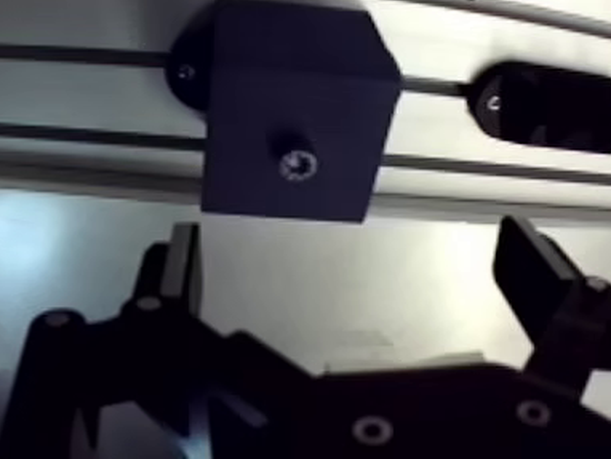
(1) Based on this photo, what's the distance between the black oblong fixture seen at (539, 104) and the dark block seen at (304, 83)? Give it in centimeters. Round it.
Solution: 14 centimeters.
(2) 10 centimeters: is the dark block seen at (304, 83) wider than that?
Solution: No.
(3) Please compare the dark block seen at (304, 83) and the black oblong fixture seen at (539, 104) and say which is nearer to the camera.
Solution: The dark block.
